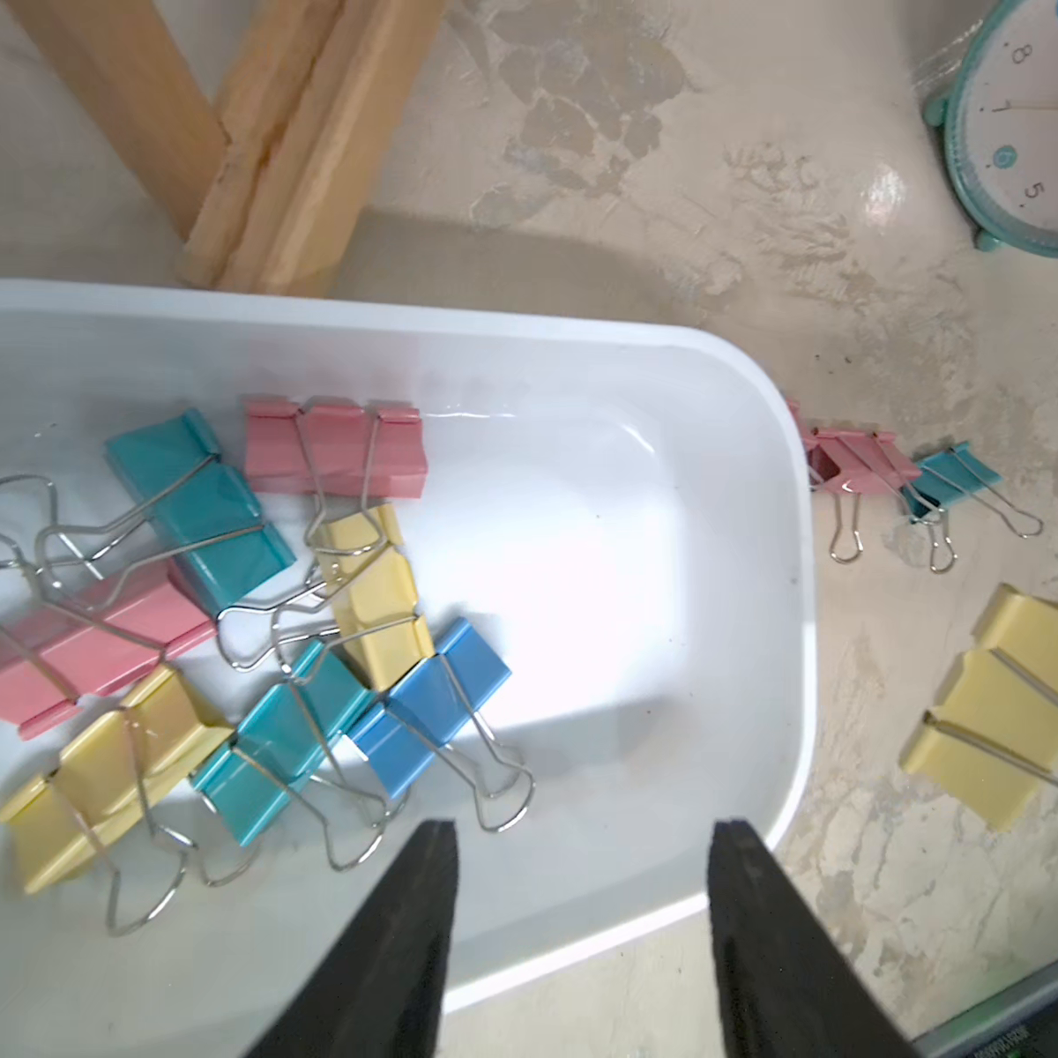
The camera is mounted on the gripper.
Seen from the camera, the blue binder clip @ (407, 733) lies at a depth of 18.8 cm.
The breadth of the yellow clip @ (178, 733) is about 2.7 cm.
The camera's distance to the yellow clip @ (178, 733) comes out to 16.0 cm.
